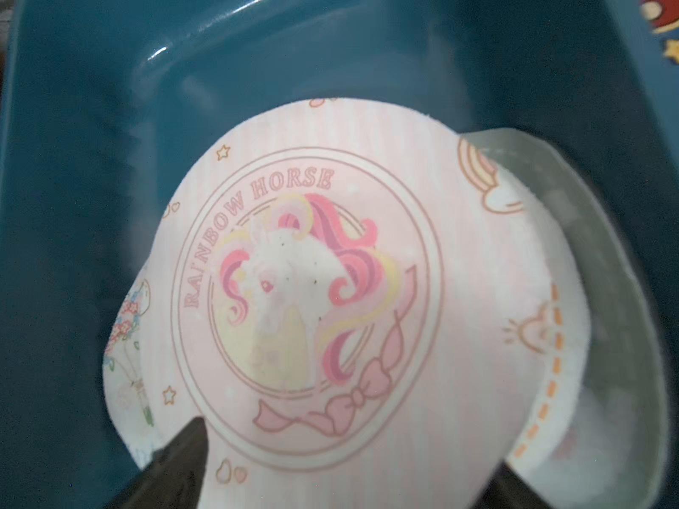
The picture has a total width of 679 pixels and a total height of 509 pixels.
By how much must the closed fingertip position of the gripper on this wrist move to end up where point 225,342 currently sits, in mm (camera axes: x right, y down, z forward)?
(-40, -20, 15)

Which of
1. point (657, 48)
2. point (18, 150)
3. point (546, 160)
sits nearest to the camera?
point (657, 48)

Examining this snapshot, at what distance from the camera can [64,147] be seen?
0.162m

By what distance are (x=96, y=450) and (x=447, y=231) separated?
0.199m

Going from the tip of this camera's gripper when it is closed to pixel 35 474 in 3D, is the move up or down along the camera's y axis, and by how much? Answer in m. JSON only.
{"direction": "down", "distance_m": 0.040}

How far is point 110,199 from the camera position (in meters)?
0.180

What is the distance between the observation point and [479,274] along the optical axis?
0.269 ft

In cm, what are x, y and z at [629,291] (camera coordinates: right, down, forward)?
(8.5, 1.0, 8.7)

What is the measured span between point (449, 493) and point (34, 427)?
177 mm

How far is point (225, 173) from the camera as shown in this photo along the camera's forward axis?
0.128 meters

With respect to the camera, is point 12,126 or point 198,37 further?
point 198,37

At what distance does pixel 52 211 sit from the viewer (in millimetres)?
149

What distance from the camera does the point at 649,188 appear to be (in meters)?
0.077

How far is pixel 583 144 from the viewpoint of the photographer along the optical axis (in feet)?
0.316

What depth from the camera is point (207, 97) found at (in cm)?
20.1

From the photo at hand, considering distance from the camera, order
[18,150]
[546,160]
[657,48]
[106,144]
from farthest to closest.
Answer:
1. [106,144]
2. [18,150]
3. [546,160]
4. [657,48]

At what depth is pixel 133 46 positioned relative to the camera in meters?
0.196

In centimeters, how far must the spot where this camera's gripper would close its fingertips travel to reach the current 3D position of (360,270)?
4.8

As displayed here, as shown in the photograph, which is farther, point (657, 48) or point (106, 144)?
point (106, 144)

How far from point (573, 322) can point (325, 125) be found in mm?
109

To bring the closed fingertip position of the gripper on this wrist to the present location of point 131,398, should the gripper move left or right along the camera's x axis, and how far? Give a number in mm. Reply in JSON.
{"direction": "left", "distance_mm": 103}

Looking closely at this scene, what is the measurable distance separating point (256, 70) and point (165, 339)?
167 millimetres

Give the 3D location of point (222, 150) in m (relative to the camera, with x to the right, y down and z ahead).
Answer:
(-0.055, -0.045, 0.131)

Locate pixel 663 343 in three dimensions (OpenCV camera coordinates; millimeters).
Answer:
(87, 23, 80)

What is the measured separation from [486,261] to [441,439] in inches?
1.78

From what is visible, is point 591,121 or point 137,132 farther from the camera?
point 137,132

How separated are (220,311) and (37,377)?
0.101 meters
